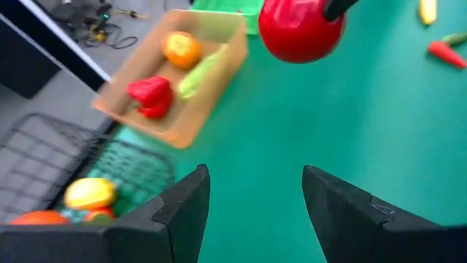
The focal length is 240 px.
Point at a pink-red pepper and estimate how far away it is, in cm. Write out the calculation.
Location: (149, 90)
Edges: (145, 79), (158, 118)
Size in pixels = √((158 − 145)² + (118 − 79)²) = 41 px
Actual size ≈ 6.9 cm
Depth = focal length × actual size / size in pixels = 240 × 6.9 / 41 = 40.4 cm
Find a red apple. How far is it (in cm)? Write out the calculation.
Location: (300, 36)
Edges: (260, 31), (343, 31)
Size in pixels = 343 − 260 = 83 px
Actual size ≈ 6.4 cm
Depth = focal length × actual size / size in pixels = 240 × 6.4 / 83 = 18.5 cm
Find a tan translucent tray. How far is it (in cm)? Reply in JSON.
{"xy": [216, 28], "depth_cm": 46.5}
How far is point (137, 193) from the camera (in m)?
0.369
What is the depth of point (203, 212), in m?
0.093
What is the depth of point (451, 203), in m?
0.257
